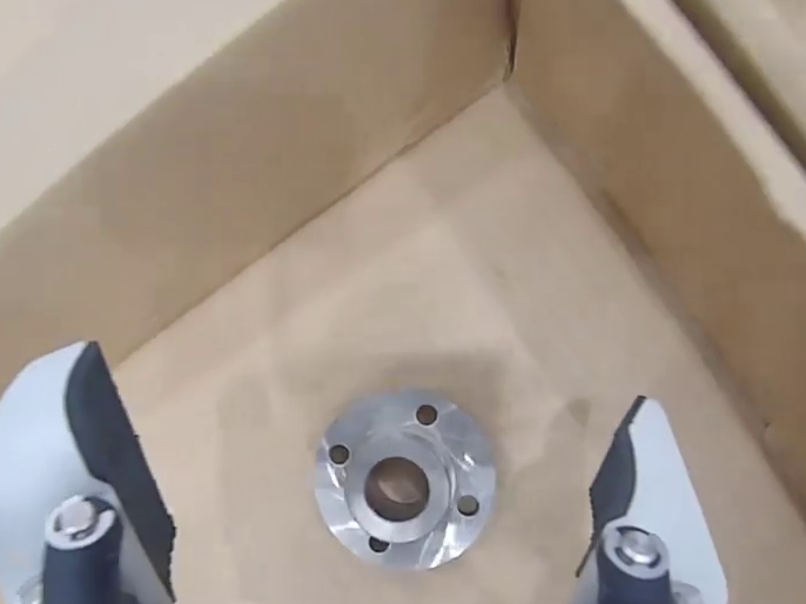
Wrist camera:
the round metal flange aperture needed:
5.6 cm
